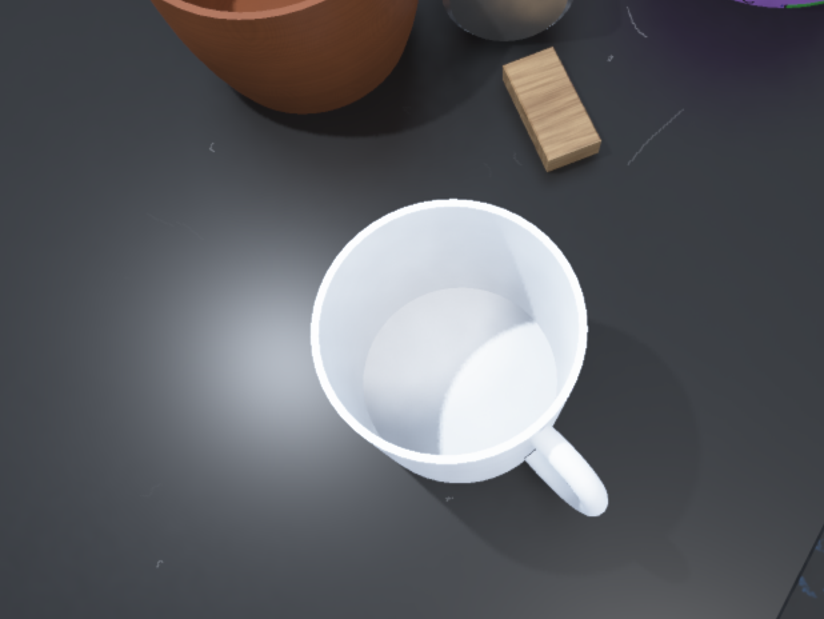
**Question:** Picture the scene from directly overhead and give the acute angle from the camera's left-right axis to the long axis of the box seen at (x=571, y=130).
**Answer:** ~70°

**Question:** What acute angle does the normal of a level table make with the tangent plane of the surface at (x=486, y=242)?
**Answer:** ~0°

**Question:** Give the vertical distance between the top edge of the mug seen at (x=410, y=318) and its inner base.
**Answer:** ~8.1 centimetres

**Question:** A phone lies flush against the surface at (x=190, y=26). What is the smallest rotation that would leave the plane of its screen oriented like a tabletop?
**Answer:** ~89°

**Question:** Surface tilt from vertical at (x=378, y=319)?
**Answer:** ~2°

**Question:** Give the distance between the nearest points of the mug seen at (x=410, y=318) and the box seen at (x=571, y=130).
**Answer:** ~6.8 centimetres

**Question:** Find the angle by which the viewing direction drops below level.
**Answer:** ~70°

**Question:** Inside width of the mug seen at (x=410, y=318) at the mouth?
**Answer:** ~9.2 centimetres

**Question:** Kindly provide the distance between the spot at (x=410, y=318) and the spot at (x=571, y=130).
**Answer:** ~12.3 centimetres

